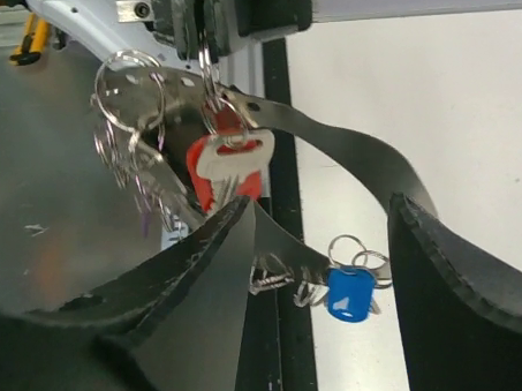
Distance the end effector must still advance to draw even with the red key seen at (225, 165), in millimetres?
7
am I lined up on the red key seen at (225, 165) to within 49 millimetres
yes
